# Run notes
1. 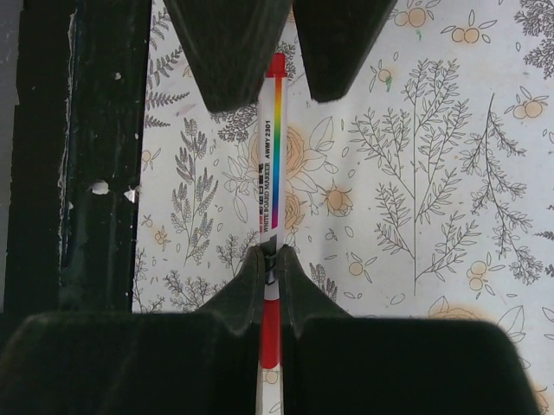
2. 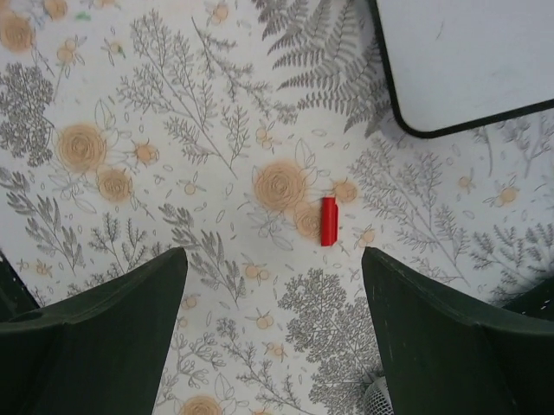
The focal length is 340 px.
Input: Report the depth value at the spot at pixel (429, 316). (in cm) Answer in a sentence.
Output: The depth of the spot at pixel (429, 316) is 8.4 cm.
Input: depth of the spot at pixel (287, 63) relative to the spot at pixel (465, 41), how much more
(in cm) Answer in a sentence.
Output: The depth of the spot at pixel (287, 63) exceeds that of the spot at pixel (465, 41) by 5.7 cm.
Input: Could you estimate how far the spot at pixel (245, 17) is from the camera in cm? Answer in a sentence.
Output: From where the picture was taken, the spot at pixel (245, 17) is about 28.2 cm away.
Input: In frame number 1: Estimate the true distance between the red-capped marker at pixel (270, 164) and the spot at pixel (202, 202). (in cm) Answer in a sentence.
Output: The distance from the red-capped marker at pixel (270, 164) to the spot at pixel (202, 202) is 14.0 cm.
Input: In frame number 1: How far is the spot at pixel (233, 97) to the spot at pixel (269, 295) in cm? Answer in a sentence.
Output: The actual distance between the spot at pixel (233, 97) and the spot at pixel (269, 295) is close to 8.4 cm.
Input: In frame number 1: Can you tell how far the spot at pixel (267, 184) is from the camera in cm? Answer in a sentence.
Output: The distance from the camera to the spot at pixel (267, 184) is 12.8 cm.
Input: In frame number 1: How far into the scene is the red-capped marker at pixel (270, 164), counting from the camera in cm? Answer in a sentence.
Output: The distance from the camera to the red-capped marker at pixel (270, 164) is 12.5 cm.
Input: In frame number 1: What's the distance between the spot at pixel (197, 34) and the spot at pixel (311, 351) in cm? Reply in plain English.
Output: Straight-line distance, the spot at pixel (197, 34) to the spot at pixel (311, 351): 7.1 cm.
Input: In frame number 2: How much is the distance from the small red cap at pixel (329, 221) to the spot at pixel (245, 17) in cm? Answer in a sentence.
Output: Measured in 3D, the distance from the small red cap at pixel (329, 221) to the spot at pixel (245, 17) is 18.5 cm.
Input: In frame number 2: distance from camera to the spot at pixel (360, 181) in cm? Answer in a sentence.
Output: The range from the camera to the spot at pixel (360, 181) is 29.5 cm.
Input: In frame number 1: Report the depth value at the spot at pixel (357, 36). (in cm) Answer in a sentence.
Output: In camera coordinates, the spot at pixel (357, 36) has a depth of 12.0 cm.
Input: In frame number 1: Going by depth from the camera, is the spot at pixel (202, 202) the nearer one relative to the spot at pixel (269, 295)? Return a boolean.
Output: False
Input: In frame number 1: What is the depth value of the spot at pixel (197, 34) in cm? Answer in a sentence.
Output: From the lens, the spot at pixel (197, 34) is about 7.6 cm away.
